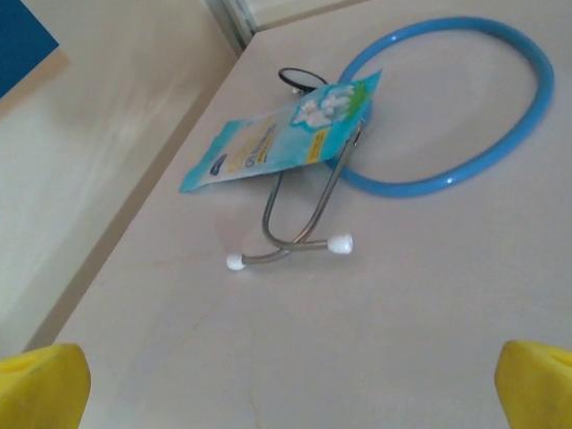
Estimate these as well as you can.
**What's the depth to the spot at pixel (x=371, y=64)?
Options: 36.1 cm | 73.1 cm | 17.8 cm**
36.1 cm

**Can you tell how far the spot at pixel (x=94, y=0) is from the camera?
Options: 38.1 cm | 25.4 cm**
38.1 cm

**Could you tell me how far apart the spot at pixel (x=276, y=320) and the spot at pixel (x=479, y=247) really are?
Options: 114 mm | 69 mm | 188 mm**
114 mm

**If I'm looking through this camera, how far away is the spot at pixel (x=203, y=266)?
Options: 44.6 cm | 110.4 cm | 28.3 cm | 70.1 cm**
28.3 cm

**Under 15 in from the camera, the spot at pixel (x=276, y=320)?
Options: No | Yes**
Yes

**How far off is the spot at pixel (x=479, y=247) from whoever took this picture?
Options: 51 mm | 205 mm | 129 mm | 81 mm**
205 mm

